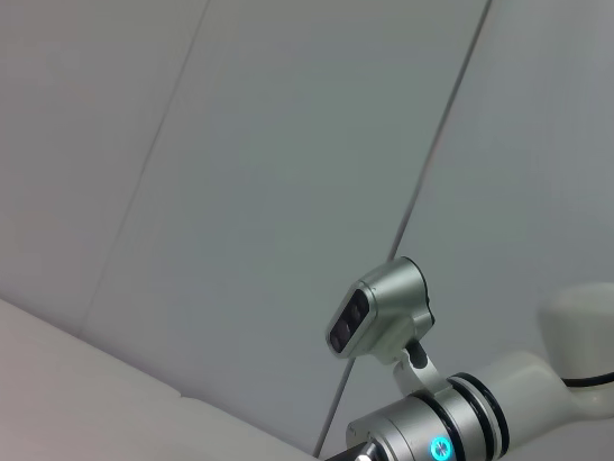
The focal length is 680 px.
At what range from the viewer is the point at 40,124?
105.9 centimetres

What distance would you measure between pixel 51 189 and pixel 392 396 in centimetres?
59.4

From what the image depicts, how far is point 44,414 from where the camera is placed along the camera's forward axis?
621 millimetres

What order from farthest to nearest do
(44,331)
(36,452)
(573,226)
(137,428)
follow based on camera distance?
(44,331) → (573,226) → (137,428) → (36,452)

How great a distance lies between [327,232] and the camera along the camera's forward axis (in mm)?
878

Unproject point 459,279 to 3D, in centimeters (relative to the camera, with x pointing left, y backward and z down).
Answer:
(-18.1, -81.3, 5.8)

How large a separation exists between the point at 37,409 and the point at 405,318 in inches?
14.48

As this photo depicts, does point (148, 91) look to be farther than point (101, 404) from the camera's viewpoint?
Yes

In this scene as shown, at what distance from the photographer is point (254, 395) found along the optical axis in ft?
2.885

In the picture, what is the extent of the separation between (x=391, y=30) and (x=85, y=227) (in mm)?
514

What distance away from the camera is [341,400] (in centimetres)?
83.9

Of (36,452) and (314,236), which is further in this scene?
(314,236)

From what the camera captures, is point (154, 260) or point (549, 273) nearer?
point (549, 273)

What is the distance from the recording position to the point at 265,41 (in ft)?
3.118

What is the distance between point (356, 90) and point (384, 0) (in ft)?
0.401

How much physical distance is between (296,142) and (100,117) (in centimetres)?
31.9

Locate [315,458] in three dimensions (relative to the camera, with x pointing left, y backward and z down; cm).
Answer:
(-1.1, -83.6, 27.9)

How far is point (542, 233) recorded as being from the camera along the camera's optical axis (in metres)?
0.789

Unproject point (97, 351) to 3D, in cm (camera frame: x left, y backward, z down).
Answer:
(28.7, -93.6, 16.5)

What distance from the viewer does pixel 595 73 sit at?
2.616ft

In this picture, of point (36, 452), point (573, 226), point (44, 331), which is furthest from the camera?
point (44, 331)

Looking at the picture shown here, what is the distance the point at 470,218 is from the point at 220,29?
446 mm

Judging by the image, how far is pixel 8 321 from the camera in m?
0.921
